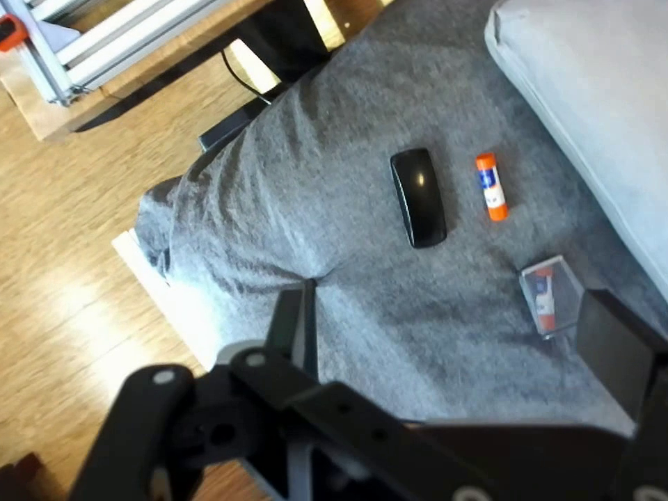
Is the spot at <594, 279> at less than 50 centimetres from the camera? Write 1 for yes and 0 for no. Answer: 0
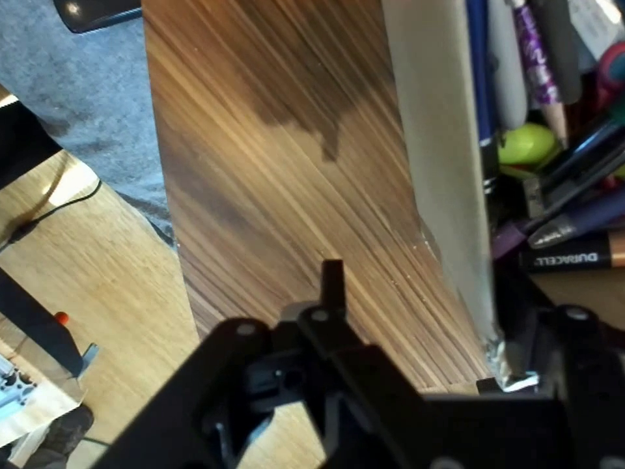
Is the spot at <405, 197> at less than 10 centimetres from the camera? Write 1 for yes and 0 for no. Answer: 0
